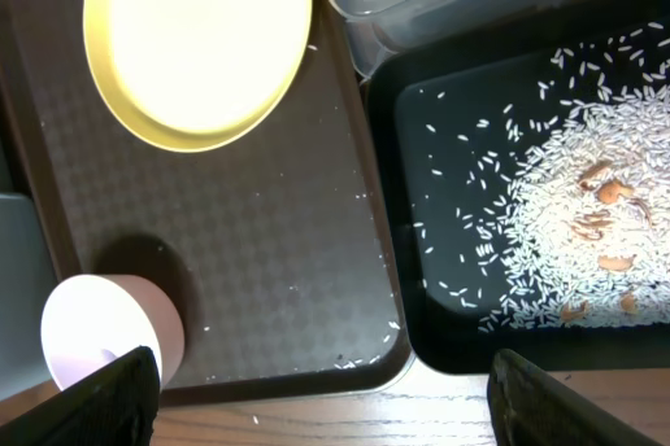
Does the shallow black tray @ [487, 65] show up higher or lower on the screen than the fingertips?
In the image, the shallow black tray @ [487, 65] appears higher than the fingertips.

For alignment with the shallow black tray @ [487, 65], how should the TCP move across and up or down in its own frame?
It's 10.0 cm to the right and 5.7 cm up in the gripper's frame.

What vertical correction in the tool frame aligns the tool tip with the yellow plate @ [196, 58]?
The gripper's vertical error to the yellow plate @ [196, 58], expressed in its own frame, is 5.8 cm up.

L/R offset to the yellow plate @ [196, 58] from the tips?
Looks like 9.2 cm to the left.

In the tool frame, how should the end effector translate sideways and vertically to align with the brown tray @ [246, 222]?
In the gripper's own frame, pointing the fingers straight at the brown tray @ [246, 222] calls for a shift of 5.6 cm to the left and 5.5 cm down.

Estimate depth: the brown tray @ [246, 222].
31.9 cm.

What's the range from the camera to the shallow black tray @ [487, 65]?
I'd say 25.0 cm.

